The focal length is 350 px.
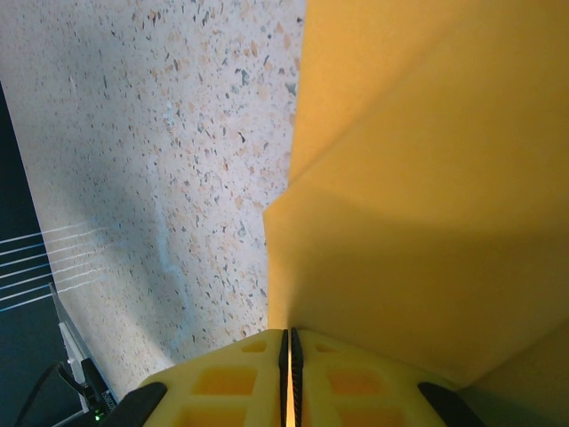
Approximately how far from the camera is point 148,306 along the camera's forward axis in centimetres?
19.5

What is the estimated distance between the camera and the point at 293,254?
0.09 metres

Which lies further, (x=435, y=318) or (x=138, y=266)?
(x=138, y=266)

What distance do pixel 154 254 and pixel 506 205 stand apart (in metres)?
0.15

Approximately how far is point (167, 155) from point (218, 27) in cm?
5.5

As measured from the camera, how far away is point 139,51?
12.7 cm

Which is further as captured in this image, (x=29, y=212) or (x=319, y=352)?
(x=29, y=212)

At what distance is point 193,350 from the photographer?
0.526ft

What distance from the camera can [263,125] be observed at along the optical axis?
86 millimetres

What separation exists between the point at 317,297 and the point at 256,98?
51 millimetres

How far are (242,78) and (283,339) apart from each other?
2.58 inches

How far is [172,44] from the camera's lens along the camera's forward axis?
0.359 ft

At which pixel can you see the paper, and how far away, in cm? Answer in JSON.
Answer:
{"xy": [427, 178], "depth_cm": 5.8}

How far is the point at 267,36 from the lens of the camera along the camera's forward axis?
7.8 centimetres

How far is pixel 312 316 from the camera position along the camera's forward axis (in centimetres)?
8.7

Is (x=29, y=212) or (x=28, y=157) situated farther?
(x=29, y=212)

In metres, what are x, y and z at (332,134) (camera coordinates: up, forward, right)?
(0.017, 0.070, 0.009)

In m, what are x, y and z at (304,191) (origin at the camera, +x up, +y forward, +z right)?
(0.006, 0.078, 0.004)
